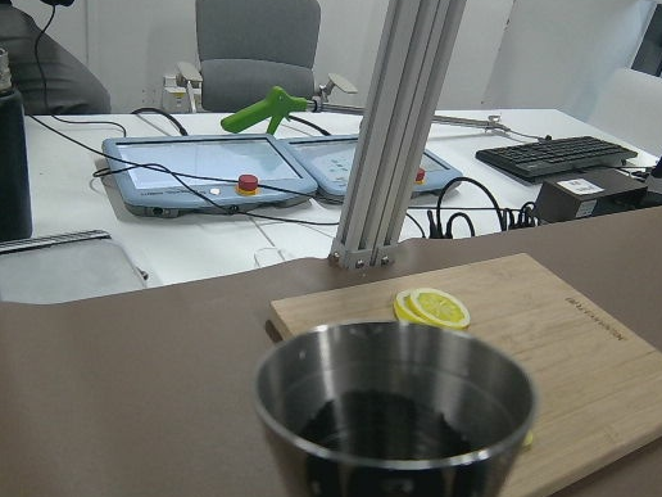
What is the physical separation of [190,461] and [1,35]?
1.110 metres

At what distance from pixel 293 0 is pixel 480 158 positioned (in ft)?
3.549

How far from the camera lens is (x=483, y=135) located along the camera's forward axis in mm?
1435

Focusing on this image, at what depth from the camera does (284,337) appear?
1.633 feet

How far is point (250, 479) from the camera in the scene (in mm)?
383

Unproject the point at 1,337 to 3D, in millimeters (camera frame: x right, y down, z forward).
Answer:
(-246, 66, 444)

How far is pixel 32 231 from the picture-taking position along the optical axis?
0.750 meters

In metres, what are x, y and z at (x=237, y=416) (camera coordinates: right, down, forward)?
(-0.066, 0.119, 0.424)

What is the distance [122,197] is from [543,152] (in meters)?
0.916

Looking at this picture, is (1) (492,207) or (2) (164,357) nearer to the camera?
(2) (164,357)

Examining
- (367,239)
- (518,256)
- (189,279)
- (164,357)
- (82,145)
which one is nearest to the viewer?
(164,357)

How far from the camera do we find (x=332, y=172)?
40.00 inches

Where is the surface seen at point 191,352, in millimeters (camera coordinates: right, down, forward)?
(-110, 82, 470)

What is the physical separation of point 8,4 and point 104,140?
0.592 meters

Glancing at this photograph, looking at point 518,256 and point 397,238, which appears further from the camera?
point 518,256

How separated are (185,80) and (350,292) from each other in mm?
1500

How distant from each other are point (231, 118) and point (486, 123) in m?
0.713

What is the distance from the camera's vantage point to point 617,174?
3.805ft

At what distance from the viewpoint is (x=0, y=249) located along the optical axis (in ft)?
2.191

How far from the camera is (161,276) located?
72.1cm

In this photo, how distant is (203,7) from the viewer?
192.5 centimetres

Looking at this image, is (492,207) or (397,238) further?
(492,207)

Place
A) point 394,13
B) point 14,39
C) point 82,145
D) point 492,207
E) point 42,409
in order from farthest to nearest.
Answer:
point 14,39
point 492,207
point 82,145
point 394,13
point 42,409
